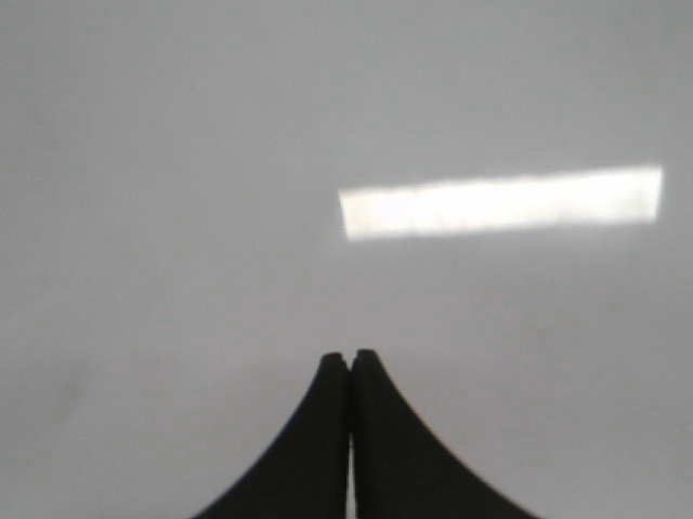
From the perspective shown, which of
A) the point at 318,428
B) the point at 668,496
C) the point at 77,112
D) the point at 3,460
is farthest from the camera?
the point at 77,112

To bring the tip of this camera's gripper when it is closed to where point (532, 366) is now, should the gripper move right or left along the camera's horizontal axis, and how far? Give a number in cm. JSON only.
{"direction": "right", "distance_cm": 6.0}

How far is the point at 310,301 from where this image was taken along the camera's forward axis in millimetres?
203

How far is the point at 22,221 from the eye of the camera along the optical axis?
0.798 ft

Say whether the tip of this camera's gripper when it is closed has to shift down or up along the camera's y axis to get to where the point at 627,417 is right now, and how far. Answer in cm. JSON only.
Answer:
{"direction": "down", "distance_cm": 2.1}

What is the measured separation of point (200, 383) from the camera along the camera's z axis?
0.20 m

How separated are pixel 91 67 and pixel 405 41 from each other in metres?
0.15

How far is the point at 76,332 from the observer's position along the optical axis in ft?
0.72

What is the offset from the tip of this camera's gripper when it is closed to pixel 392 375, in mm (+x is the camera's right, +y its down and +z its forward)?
(14, 13, 70)

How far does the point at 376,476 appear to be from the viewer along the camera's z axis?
0.228 ft

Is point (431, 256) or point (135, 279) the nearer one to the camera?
point (431, 256)

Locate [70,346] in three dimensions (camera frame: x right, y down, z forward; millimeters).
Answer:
(-114, 40, 217)

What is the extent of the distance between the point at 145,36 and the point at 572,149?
0.680ft

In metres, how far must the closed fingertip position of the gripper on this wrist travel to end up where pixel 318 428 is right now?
0.04

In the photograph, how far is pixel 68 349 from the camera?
21.7cm

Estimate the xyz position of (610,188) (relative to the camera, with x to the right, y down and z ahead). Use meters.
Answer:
(0.094, -0.022, 0.193)

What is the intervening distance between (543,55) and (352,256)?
112mm

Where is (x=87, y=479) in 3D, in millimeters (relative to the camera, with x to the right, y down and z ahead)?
(-98, 86, 199)

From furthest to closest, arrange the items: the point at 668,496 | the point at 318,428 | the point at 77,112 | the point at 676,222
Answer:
1. the point at 77,112
2. the point at 676,222
3. the point at 668,496
4. the point at 318,428

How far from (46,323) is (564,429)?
0.669 feet

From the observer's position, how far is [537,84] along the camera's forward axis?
0.696 ft

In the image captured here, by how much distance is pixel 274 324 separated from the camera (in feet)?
0.66

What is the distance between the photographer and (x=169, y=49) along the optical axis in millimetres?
260

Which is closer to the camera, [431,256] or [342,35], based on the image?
[431,256]

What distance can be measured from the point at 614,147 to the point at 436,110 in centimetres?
6.8

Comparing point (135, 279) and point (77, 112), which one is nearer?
point (135, 279)

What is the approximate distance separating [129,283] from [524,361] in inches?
6.20
